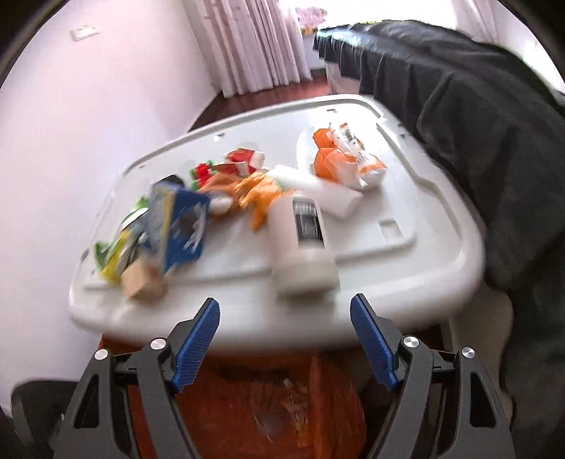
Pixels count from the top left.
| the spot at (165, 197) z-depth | 7 in. |
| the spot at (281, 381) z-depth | 16 in. |
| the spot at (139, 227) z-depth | 9 in. |
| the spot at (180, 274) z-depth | 9 in. |
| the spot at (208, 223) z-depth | 10 in. |
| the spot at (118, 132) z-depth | 24 in. |
